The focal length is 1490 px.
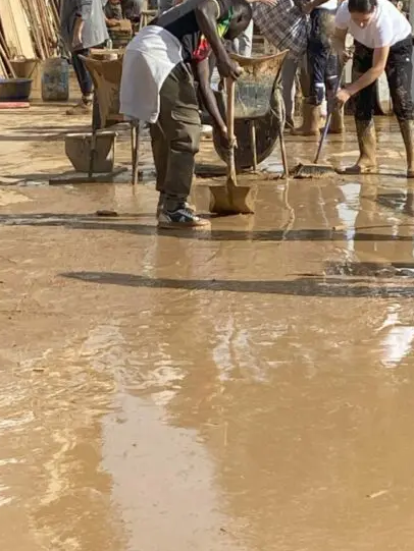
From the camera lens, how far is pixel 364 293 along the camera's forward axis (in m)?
7.49

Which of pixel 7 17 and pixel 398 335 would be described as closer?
pixel 398 335

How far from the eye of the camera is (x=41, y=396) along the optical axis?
5.91m

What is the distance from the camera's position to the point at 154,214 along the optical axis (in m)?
9.95

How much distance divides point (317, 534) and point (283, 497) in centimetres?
33

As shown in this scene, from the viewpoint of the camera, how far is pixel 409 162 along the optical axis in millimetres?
10934

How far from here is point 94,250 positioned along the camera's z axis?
29.0 ft

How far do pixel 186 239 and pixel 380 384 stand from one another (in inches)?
132

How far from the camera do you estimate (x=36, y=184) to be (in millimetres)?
11423

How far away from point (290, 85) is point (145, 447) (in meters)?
8.94

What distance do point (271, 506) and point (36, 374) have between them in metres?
1.88

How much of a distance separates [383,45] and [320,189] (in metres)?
1.14

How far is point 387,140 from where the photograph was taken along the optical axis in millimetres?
13573

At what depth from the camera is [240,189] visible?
9.69 m

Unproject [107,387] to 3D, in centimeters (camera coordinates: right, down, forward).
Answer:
(-39, 44, 600)

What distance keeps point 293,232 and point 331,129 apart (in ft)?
17.4

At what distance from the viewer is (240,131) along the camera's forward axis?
36.9 ft

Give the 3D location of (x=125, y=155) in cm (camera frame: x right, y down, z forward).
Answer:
(-71, -105, 1304)

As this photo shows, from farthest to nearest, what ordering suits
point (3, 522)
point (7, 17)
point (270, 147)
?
1. point (7, 17)
2. point (270, 147)
3. point (3, 522)

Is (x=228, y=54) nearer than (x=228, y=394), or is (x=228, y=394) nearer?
(x=228, y=394)

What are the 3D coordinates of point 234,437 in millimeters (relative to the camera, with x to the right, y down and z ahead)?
(97, 572, 5303)

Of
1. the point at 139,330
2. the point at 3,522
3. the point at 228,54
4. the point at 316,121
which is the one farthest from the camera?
the point at 316,121
